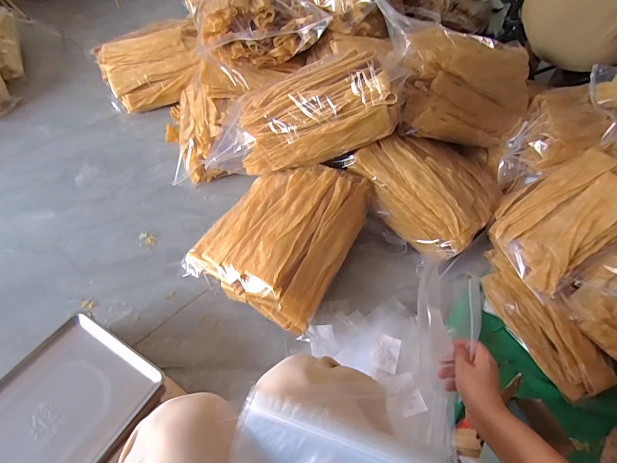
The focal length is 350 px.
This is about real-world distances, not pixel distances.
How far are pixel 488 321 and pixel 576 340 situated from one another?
17.8cm

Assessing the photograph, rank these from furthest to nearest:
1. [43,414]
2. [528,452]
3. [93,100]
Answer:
[93,100] > [43,414] > [528,452]

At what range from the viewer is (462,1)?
1694mm

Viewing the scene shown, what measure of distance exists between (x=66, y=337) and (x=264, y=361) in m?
0.385

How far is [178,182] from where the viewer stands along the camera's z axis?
40.02 inches

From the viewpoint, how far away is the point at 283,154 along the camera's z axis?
0.850 metres

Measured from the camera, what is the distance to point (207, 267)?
0.793m

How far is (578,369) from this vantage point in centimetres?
76.4

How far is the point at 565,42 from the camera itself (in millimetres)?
1051

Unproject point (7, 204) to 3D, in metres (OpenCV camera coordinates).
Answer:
(-0.799, -0.070, 0.939)

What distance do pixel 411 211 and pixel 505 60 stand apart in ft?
1.449

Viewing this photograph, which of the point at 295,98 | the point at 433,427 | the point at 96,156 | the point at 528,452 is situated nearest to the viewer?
the point at 528,452

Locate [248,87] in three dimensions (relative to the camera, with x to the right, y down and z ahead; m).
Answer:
(-0.182, -0.435, 1.067)

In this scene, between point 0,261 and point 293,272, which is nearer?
point 293,272

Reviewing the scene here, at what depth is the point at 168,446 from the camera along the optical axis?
0.315 m

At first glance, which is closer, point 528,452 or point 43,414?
point 528,452

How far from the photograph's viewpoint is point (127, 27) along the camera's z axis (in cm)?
170.4

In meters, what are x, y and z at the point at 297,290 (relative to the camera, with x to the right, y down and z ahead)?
(-0.023, 0.124, 0.746)

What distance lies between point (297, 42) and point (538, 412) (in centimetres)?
105.1

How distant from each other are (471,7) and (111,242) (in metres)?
1.894

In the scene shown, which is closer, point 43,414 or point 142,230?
point 43,414

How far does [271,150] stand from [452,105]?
45.0 cm

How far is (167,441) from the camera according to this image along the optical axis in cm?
31.8
